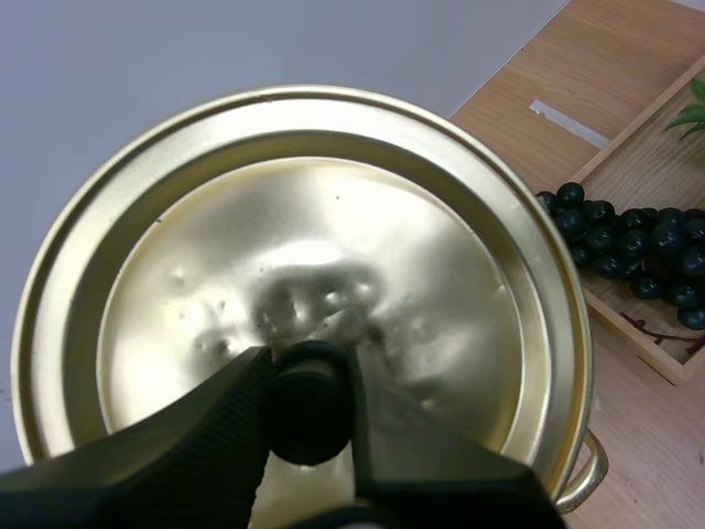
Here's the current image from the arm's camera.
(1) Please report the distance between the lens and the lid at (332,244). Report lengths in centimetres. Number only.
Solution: 15.7
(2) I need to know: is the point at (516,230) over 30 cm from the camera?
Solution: No.
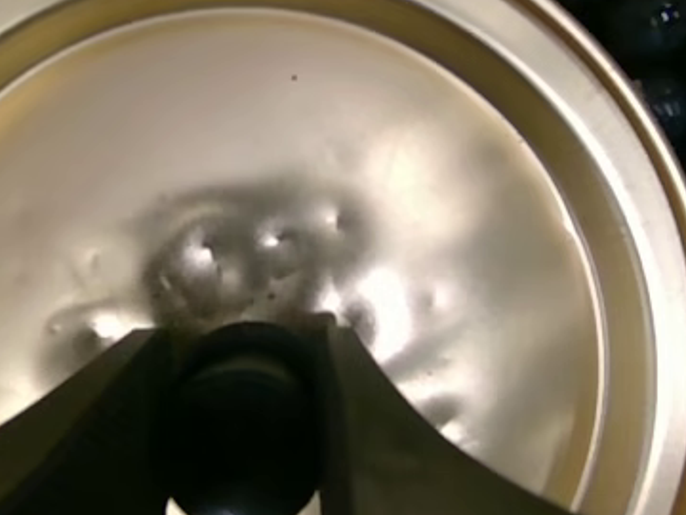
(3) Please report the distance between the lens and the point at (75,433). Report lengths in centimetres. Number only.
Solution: 8.6
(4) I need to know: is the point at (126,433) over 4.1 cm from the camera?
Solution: Yes.
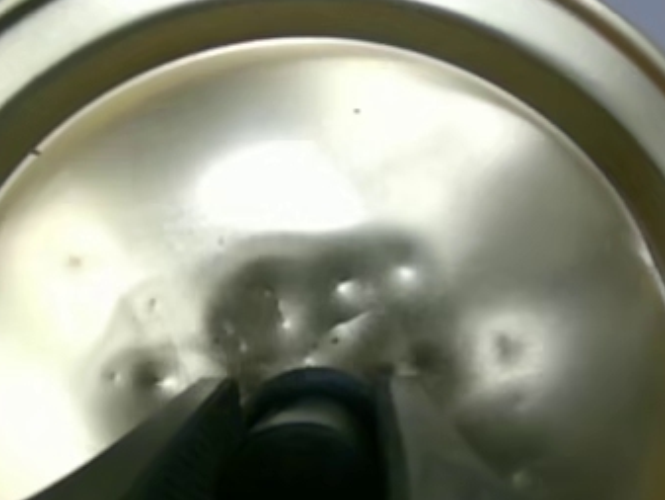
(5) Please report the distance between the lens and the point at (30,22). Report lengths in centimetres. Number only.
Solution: 15.2
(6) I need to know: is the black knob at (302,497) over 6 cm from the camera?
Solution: Yes.
